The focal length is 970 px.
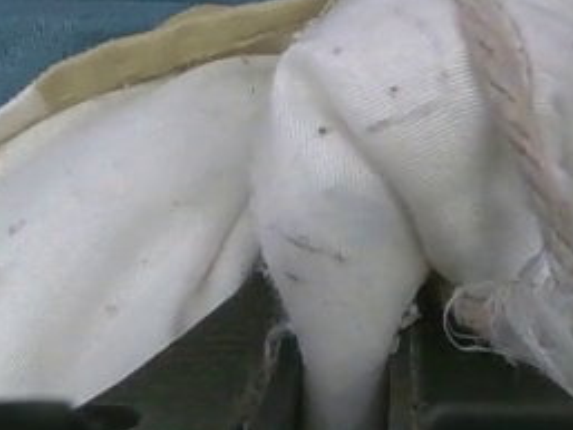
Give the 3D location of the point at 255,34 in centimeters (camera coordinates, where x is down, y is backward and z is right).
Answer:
(-3.6, -19.2, -0.6)

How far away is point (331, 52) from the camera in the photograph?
0.340ft

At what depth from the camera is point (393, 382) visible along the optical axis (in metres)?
0.089

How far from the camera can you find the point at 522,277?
10.5cm

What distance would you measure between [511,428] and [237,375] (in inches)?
2.21

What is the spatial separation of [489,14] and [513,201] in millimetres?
21

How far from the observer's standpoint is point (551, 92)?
101mm

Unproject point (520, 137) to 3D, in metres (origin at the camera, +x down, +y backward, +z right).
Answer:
(-0.008, -0.101, 0.025)

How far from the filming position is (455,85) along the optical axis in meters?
0.100

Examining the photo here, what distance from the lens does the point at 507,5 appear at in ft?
0.338

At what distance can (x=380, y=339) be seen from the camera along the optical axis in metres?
0.097

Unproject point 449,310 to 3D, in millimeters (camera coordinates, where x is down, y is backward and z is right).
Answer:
(10, -104, 18)

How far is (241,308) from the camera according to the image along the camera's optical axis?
108 mm

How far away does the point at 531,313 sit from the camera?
0.103m
